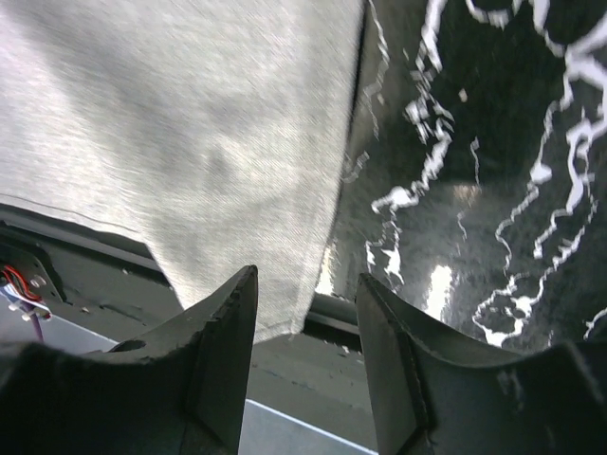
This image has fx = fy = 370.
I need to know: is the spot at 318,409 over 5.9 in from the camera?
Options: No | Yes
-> Yes
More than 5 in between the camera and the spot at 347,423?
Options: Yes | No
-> Yes
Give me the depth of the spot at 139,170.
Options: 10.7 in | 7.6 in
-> 7.6 in
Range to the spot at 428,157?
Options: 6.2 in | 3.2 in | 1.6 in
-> 6.2 in
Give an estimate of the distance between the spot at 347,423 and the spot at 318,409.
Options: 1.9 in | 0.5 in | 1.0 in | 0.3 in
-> 1.0 in
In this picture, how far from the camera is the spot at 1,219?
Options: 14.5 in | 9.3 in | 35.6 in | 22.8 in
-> 14.5 in
